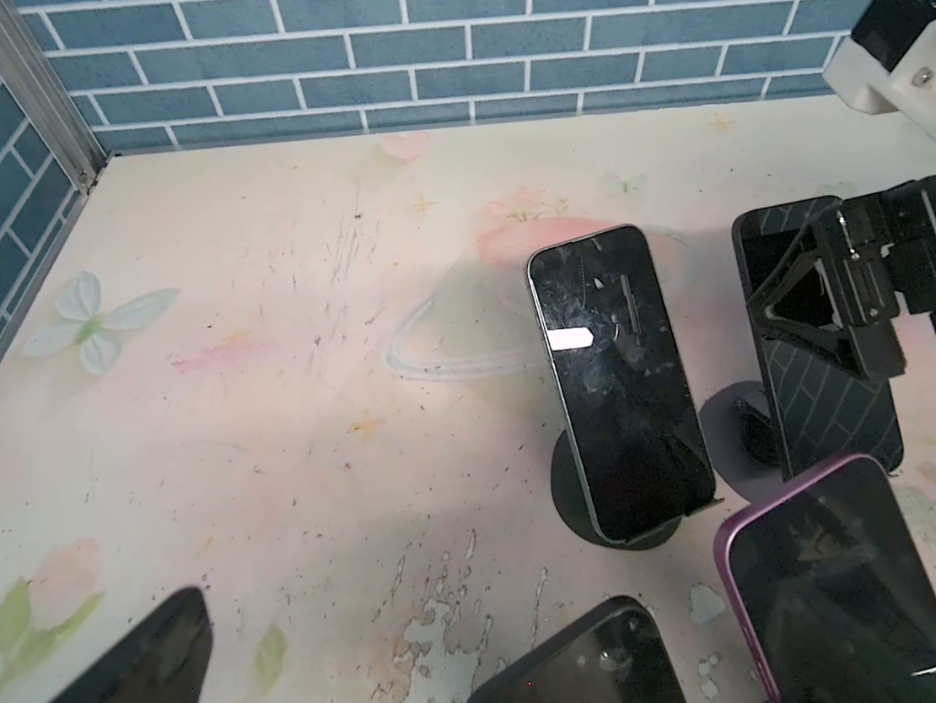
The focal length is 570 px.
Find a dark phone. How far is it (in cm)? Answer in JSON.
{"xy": [594, 280], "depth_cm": 30.4}
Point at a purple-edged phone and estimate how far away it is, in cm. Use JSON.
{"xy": [841, 554], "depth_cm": 20.1}
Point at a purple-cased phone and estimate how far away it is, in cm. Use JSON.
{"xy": [830, 467], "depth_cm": 20.4}
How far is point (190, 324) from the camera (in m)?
0.467
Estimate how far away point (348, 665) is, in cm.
30.9
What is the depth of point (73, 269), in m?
0.512
